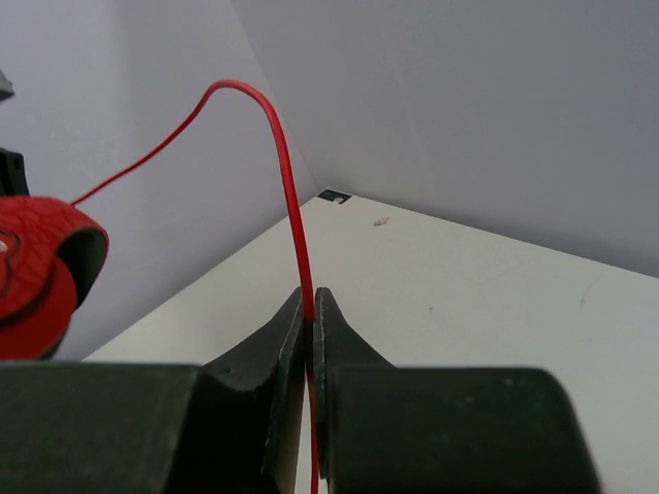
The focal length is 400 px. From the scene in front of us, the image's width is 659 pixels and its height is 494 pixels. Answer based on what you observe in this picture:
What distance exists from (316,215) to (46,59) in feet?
1.82

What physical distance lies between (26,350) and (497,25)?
0.48 meters

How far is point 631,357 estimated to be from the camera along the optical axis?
37.8 cm

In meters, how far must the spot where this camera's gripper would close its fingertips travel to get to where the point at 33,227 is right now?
0.14

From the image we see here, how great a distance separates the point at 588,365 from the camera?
0.39 metres

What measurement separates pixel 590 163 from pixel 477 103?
150mm

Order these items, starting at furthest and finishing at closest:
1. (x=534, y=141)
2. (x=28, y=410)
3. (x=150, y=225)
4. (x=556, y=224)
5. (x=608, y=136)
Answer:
(x=150, y=225)
(x=556, y=224)
(x=534, y=141)
(x=608, y=136)
(x=28, y=410)

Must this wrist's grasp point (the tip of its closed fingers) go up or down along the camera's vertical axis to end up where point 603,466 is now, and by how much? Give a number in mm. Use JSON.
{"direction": "down", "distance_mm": 155}

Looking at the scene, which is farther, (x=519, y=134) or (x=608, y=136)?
(x=519, y=134)

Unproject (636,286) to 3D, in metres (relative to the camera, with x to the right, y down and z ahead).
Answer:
(0.335, 0.037, 0.435)

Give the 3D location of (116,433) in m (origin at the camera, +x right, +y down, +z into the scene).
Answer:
(-0.016, 0.014, 0.031)

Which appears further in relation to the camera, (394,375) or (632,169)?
(632,169)

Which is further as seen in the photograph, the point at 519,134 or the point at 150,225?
the point at 150,225

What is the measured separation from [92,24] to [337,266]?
0.59m

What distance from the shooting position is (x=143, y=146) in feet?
2.56

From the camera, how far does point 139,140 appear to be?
0.78m

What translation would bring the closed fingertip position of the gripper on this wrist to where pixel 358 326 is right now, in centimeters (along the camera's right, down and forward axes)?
(4.6, 8.6, 41.1)

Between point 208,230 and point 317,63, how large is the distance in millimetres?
421

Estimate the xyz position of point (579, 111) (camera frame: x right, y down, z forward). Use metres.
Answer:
(0.254, -0.145, 0.407)

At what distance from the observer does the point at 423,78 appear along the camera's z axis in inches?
21.48

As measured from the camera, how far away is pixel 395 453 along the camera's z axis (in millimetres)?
30

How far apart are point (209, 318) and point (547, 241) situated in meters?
0.57

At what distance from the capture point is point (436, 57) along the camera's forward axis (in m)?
0.51

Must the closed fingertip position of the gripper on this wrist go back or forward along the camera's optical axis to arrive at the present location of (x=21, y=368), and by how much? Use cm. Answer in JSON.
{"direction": "back", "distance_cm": 11.5}

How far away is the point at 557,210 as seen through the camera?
0.50 metres

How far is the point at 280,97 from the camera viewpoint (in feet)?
2.89

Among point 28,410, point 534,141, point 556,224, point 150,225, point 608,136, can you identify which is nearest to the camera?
point 28,410
